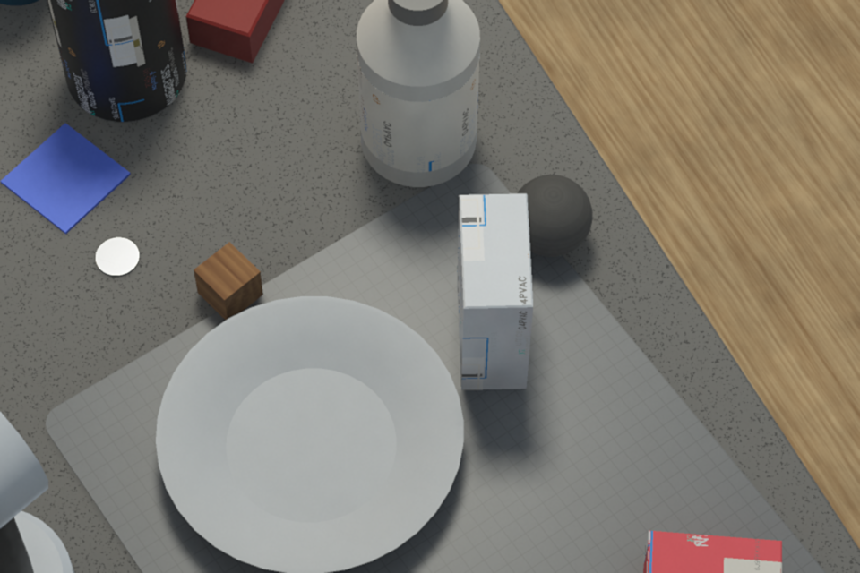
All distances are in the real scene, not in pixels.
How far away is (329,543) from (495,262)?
0.520 ft

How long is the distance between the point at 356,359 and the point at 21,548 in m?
0.209

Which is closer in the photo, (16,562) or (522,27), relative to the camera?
(16,562)

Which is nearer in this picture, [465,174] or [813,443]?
[465,174]

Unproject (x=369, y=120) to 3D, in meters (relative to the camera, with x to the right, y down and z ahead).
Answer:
(-0.031, -0.086, 1.205)

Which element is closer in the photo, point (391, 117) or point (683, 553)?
point (683, 553)

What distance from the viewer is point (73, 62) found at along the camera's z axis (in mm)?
1217

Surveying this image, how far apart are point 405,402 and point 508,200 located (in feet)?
0.386

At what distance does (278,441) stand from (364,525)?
66 millimetres

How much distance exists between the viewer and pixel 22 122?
4.132ft

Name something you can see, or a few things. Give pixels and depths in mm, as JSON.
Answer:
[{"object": "block", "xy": [228, 281], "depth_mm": 1182}, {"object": "plate", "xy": [309, 434], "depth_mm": 1162}]

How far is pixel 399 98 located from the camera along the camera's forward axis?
1.167 metres

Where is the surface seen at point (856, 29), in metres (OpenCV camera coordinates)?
(0.426, -0.256, 2.314)

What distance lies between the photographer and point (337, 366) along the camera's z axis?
46.44 inches

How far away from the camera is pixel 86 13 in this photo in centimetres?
116.9

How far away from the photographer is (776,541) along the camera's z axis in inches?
43.63

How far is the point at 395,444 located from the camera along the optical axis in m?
1.160

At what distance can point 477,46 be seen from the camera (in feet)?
3.824
